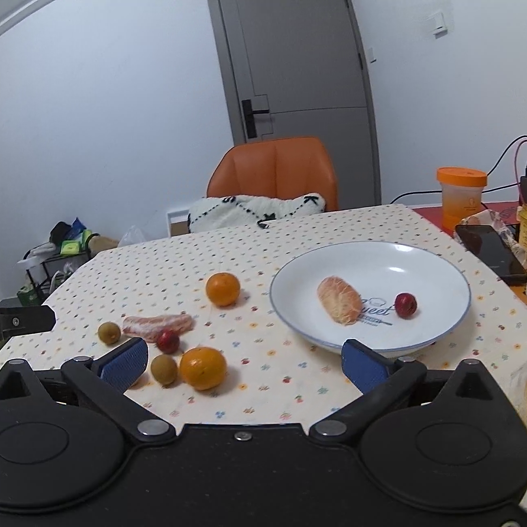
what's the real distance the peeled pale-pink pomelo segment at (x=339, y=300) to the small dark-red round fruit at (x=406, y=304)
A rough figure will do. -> 3 in
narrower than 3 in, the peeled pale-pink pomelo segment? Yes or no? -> yes
